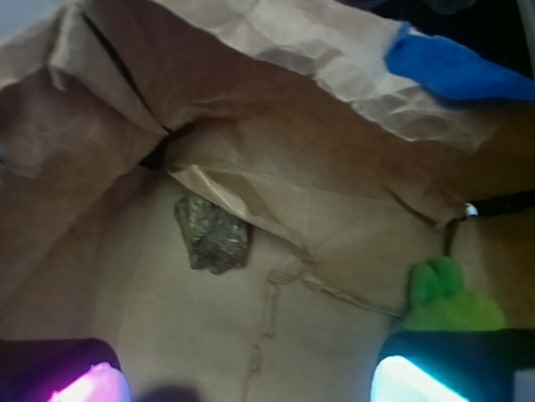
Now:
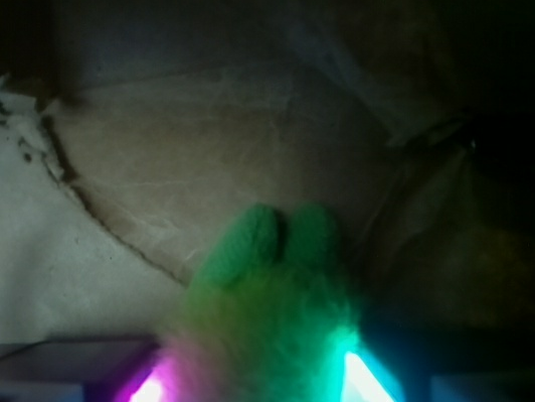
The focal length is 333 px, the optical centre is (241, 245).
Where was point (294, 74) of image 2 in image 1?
[388, 213]
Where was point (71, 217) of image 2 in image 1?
[331, 308]
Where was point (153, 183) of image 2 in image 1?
[358, 281]
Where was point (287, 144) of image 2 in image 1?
[399, 244]
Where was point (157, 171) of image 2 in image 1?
[357, 276]
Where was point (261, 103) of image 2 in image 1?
[381, 231]
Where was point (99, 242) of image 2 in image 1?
[347, 314]
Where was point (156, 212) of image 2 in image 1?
[364, 292]
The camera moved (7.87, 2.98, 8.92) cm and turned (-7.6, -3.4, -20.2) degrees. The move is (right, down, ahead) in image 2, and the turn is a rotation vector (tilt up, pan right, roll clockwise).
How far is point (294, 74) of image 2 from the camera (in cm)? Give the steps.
Match in image 1: (388, 213)
Lens distortion: small
Corrected for the turn = (388, 213) rotated by (7.6, 3.4, 20.2) degrees = (424, 226)
Parallax in y = 226 - 74 = 152 px
Pixels from centre = 226 - 245 = -19 px
Depth = (focal length * move down - pixels from centre * move ahead) / parallax = (333 * 2.98 - (-19) * 8.92) / 152 = (992.34 - (-169.48)) / 152 = 1161.82 / 152 = 7.6 cm
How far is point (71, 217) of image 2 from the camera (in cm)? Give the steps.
Match in image 1: (331, 308)
Lens distortion: small
Corrected for the turn = (331, 308) rotated by (7.6, 3.4, 20.2) degrees = (330, 295)
Parallax in x = 330 - 71 = 259 px
Pixels from centre = 330 - 241 = 89 px
Depth = (focal length * move right - pixels from centre * move ahead) / parallax = (333 * 7.87 - 89 * 8.92) / 259 = (2620.71 - 793.88) / 259 = 1826.83 / 259 = 7.1 cm
